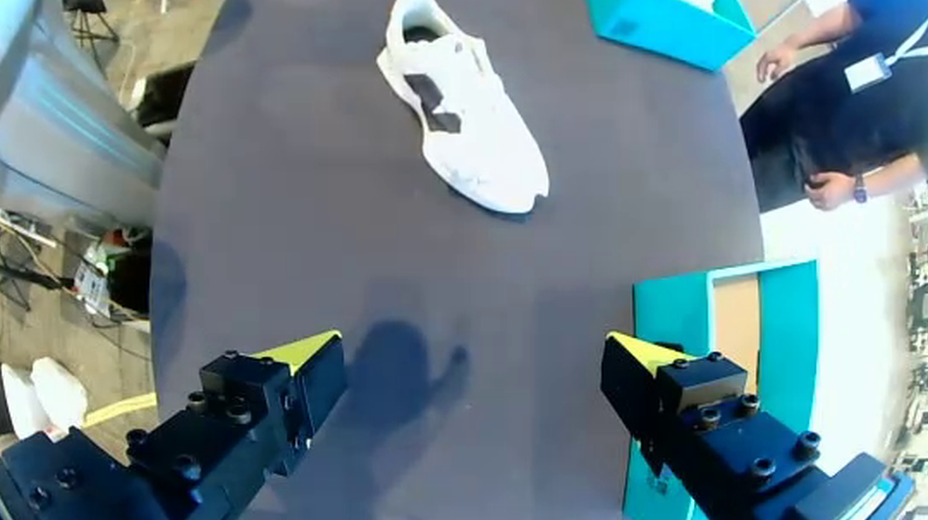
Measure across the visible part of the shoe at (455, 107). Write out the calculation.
True size ≈ 10.6 cm
Edges: (421, 125), (500, 84)
Apparent size = √((500 − 421)² + (125 − 84)²) = 89 px
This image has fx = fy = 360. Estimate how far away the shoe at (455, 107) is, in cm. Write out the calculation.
Depth = focal length × true size ÷ apparent size = 360 × 10.6 ÷ 89 = 42.9 cm
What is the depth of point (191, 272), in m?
0.34
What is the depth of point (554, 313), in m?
0.42
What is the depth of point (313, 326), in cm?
36.1
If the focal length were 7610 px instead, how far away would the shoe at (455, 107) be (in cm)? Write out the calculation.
Depth = focal length × true size ÷ apparent size = 7610 × 10.6 ÷ 89 = 906.4 cm
